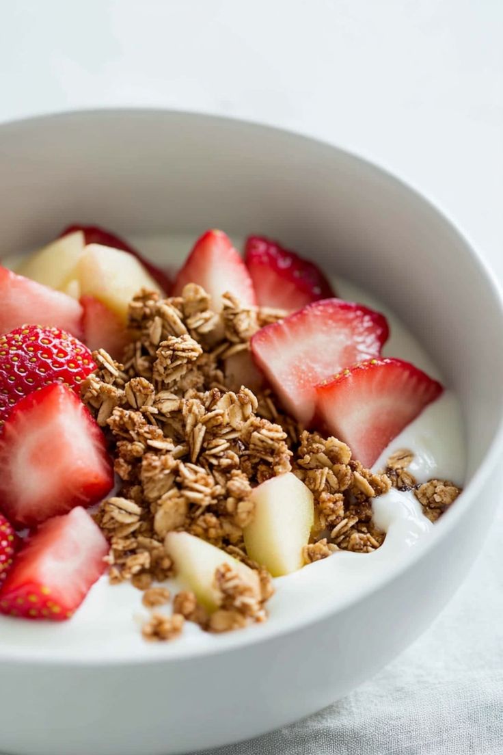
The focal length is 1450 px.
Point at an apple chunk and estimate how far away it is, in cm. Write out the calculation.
Position in the image: (279, 524)
Opposite edges: (273, 576), (287, 472)
Size in the image = √((287 − 273)² + (576 − 472)²) = 105 px
Actual size ≈ 2.2 cm
Distance = focal length × actual size / size in the image = 1450 × 2.2 / 105 = 30.4 cm
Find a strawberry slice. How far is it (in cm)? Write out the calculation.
Position in the image: (316, 349)
Opposite edges: (269, 379), (378, 312)
Size in the image = √((378 − 269)² + (379 − 312)²) = 128 px
Actual size ≈ 3.0 cm
Distance = focal length × actual size / size in the image = 1450 × 3.0 / 128 = 34.0 cm
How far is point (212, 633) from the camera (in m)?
0.280
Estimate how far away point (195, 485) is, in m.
0.297
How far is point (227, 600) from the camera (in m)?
0.282
